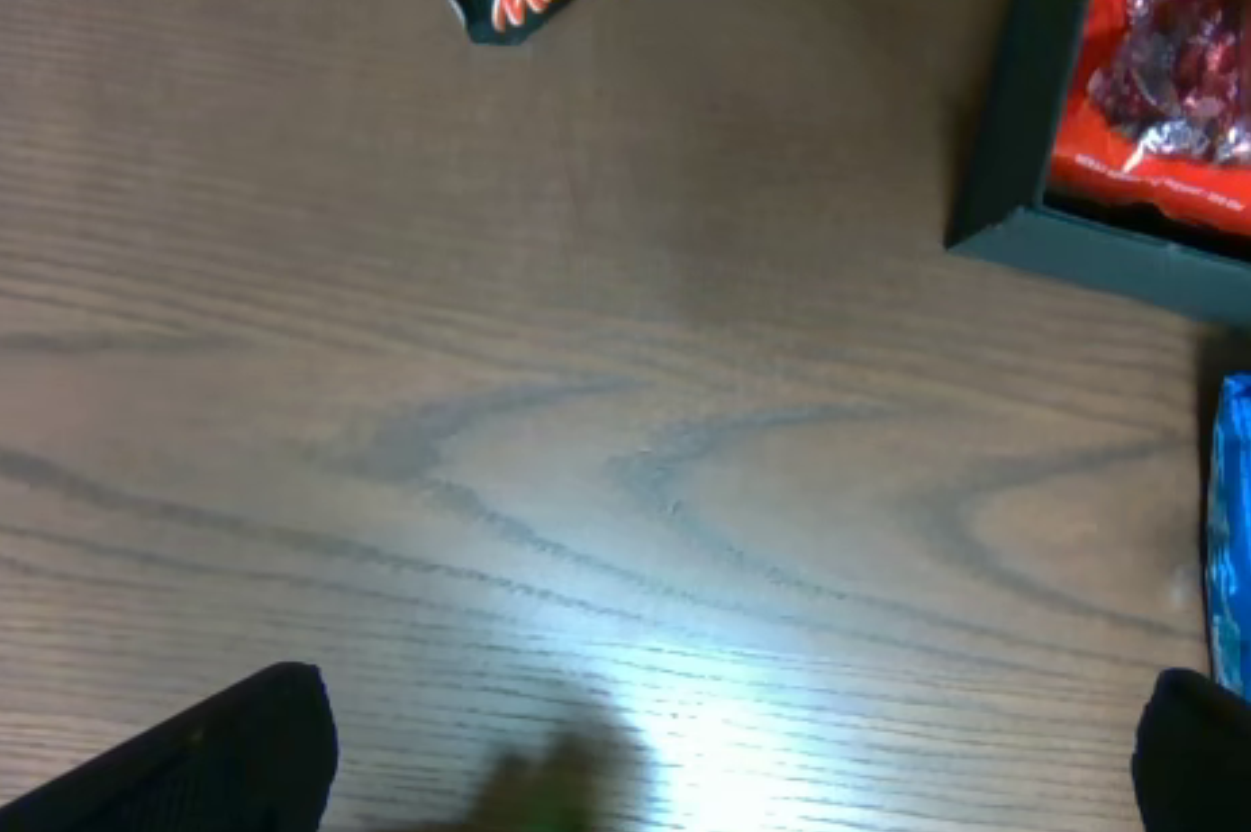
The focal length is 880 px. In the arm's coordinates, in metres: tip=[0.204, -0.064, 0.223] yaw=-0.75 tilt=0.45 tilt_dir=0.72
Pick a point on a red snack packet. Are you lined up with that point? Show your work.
Red snack packet: pixel (1168, 133)
Going straight down, the gripper lands at: (694, 490)
Error right in the image ~ 0.156 m
Error up in the image ~ 0.123 m
Image right, in the arm's axes = (cos(yaw), sin(yaw)) = (cos(-0.75), sin(-0.75)) = (0.732, -0.682)
Image up, in the arm's axes = (-sin(yaw), cos(yaw)) = (0.682, 0.732)
Move = error right * image right + error up * image up = 0.156 * (0.732, -0.682) + 0.123 * (0.682, 0.732) = (0.198, -0.016) m
Target = tip + move = (0.204, -0.064) + (0.198, -0.016) = (0.402, -0.080) m
Length of the move = sqrt(0.198**2 + (-0.016)**2) = 0.199 m
Lined up (within 0.02 m)? 0.199 >= 0.02, so no
